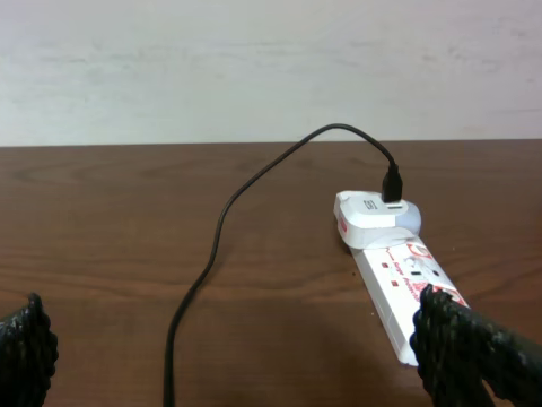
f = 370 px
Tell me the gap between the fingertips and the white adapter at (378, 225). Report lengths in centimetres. About 26.4 cm.
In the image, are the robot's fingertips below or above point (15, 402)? Above.
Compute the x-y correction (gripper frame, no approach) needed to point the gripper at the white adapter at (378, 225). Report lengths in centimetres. Right by 13.3 cm, down by 8.1 cm.
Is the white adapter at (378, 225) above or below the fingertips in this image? Above.
